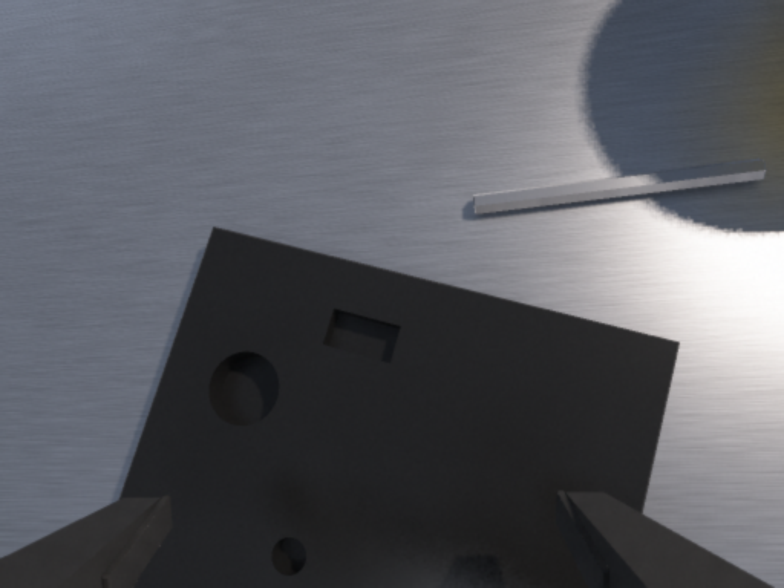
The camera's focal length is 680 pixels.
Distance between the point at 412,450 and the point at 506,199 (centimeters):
7.2
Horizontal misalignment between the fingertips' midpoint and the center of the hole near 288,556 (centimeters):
3.0
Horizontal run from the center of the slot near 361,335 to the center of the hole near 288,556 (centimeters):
5.8
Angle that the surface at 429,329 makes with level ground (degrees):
0
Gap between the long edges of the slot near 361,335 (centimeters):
1.0
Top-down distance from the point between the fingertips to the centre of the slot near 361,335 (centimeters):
4.1
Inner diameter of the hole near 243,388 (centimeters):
2.0
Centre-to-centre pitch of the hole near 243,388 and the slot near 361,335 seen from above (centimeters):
3.5
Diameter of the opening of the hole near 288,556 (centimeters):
0.9
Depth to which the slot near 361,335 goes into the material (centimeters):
0.6
